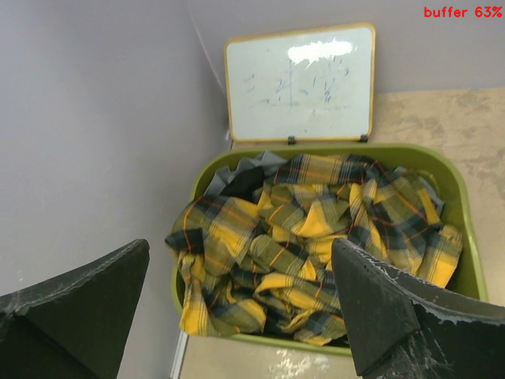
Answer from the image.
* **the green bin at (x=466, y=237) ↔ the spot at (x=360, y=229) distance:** 0.12m.
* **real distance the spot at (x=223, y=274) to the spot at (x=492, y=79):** 0.66m.
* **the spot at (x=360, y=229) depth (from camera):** 0.41m.
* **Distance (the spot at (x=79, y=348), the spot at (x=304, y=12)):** 0.62m.
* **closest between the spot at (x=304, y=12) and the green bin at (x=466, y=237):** The green bin at (x=466, y=237).
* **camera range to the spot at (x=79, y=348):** 0.09m.
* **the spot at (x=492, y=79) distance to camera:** 0.62m.
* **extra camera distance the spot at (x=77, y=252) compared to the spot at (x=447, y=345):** 0.30m.
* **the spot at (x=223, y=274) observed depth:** 0.43m.
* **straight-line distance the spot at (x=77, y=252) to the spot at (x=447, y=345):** 0.40m.
